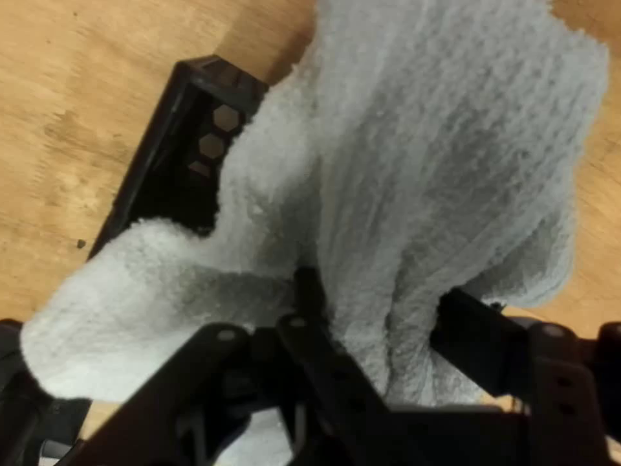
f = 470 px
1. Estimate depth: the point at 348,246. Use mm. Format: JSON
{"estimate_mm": 135}
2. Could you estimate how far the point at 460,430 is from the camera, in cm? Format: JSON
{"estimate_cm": 9.1}
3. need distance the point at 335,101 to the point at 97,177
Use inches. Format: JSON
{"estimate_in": 7.5}
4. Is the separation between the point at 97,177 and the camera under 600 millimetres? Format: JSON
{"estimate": true}
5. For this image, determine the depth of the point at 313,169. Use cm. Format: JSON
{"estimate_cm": 14.1}
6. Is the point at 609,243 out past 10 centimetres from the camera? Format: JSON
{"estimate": true}
